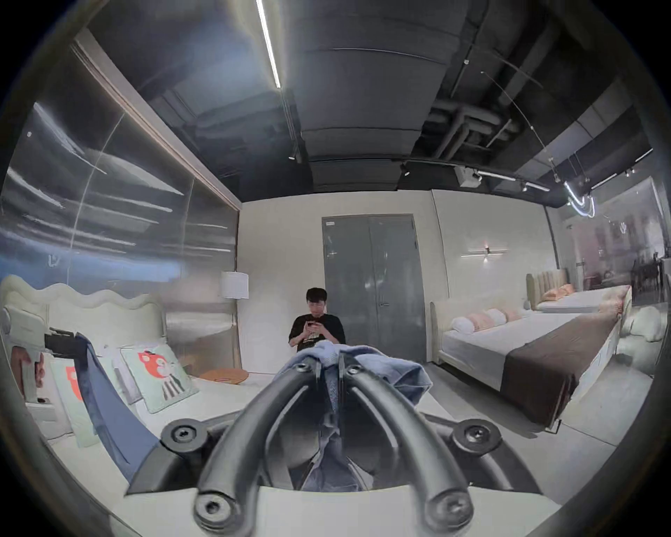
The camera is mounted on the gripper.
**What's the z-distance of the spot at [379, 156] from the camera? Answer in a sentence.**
The spot at [379, 156] has a depth from the camera of 2.21 m.

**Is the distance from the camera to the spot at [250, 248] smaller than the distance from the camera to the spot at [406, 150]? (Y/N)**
N.

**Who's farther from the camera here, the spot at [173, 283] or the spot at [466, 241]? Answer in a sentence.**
For the spot at [173, 283] versus the spot at [466, 241], the deeper object is the spot at [466, 241].

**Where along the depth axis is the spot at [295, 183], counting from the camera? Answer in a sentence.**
Relative to the camera, the spot at [295, 183] sits at a depth of 3.09 m.

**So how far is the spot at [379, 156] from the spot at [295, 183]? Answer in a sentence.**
Measured in 3D, the distance from the spot at [379, 156] to the spot at [295, 183] is 1.52 m.

